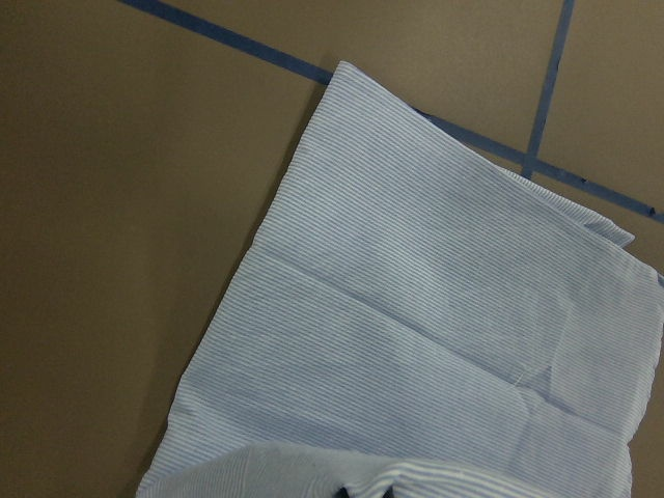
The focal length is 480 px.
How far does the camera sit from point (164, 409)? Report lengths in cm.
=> about 30 cm
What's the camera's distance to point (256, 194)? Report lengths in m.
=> about 0.32 m
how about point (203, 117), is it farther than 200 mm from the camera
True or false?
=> true
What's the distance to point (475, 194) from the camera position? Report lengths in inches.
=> about 14 in
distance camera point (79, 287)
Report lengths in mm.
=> about 283 mm
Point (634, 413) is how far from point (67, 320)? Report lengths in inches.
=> about 16 in
